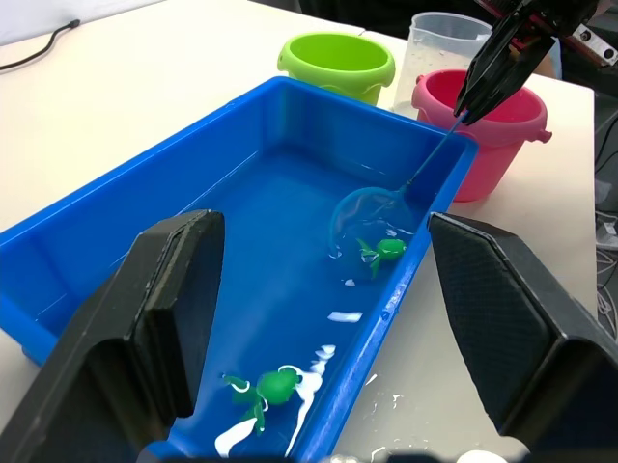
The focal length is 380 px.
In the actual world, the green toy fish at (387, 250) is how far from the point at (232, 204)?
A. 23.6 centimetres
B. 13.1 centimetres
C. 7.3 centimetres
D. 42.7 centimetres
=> B
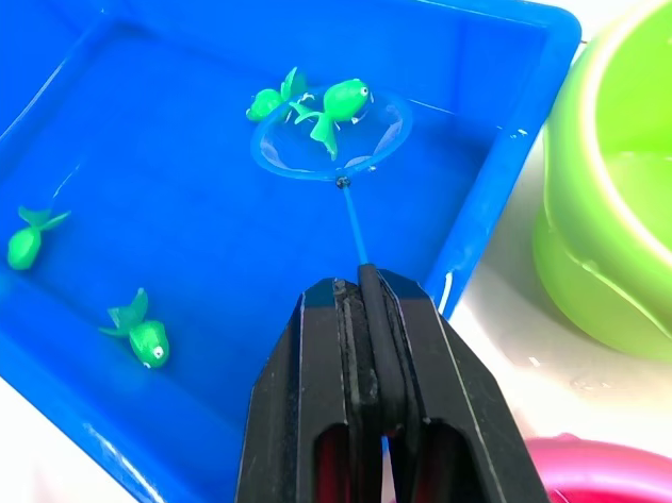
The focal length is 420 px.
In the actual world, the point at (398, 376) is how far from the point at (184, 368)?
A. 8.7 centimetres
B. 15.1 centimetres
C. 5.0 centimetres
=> B
